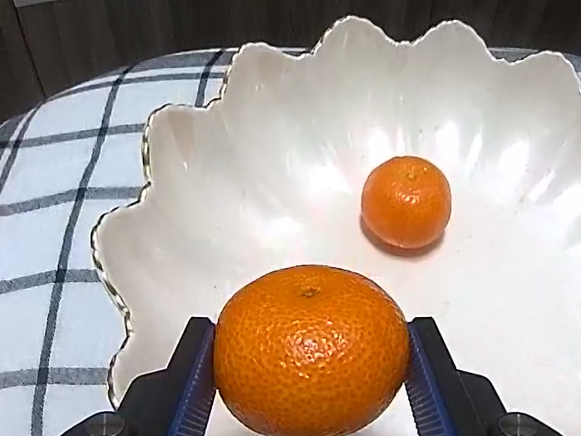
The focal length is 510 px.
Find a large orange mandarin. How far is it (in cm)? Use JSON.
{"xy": [308, 341], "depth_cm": 9.9}
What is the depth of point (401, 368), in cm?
10.5
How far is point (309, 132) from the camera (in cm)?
27.2
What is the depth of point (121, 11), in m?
0.630
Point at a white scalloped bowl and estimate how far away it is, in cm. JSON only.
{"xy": [572, 281], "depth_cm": 24.2}
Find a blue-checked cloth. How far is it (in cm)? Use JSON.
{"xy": [13, 330], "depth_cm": 21.7}
